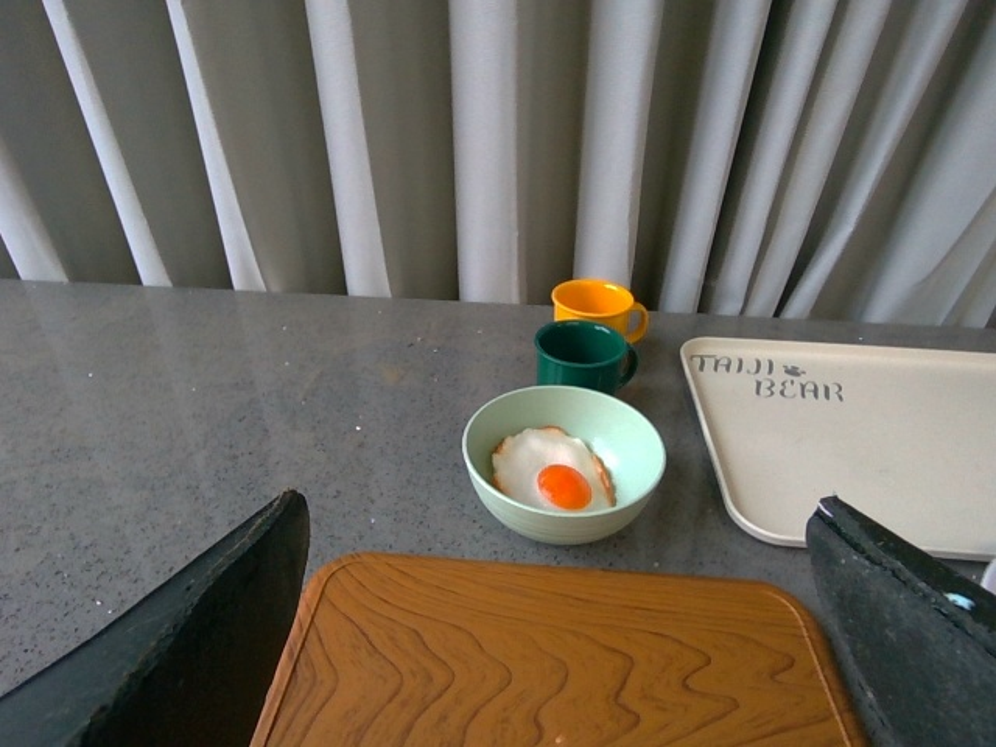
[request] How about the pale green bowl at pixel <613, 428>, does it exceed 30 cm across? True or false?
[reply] false
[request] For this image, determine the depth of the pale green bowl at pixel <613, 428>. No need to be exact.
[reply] about 44 cm
